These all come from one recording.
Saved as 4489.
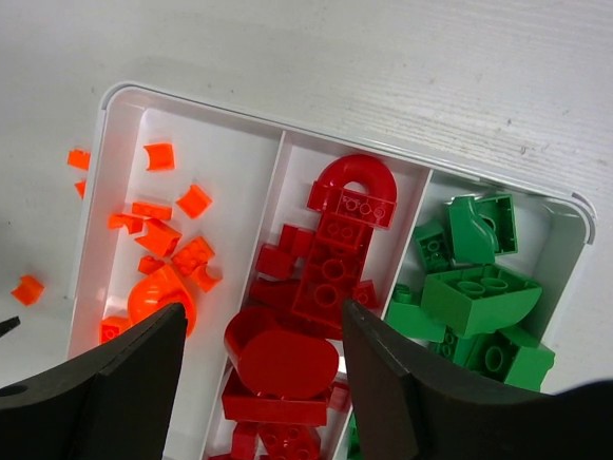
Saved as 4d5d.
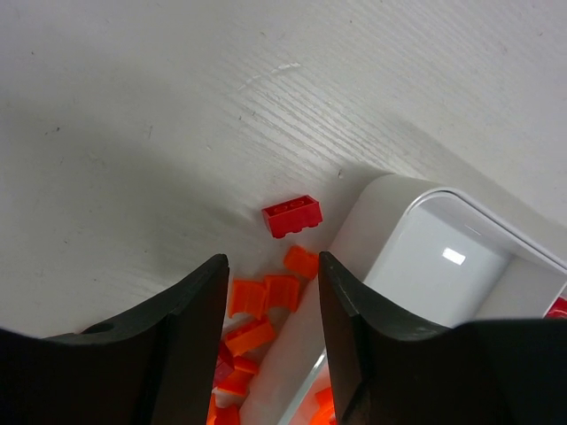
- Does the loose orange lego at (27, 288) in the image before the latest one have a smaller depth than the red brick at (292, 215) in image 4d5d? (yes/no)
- no
